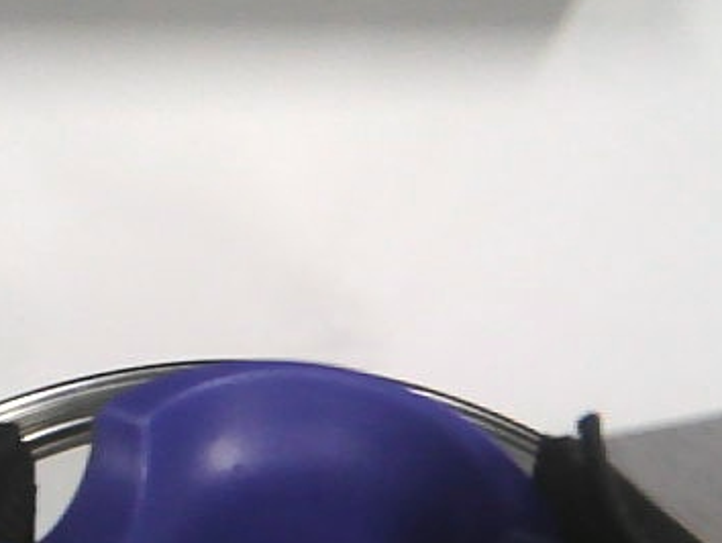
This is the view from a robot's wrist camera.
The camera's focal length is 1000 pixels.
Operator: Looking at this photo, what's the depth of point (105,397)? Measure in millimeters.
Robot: It's about 210 millimeters away.
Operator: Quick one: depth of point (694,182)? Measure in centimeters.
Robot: It's roughly 55.6 centimeters from the lens.
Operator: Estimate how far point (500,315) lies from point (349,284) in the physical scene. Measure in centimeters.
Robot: Around 9.5 centimeters.
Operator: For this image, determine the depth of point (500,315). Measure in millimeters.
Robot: Close to 541 millimeters.
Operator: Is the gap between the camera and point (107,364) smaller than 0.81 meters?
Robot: yes
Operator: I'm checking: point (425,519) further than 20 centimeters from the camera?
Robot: no
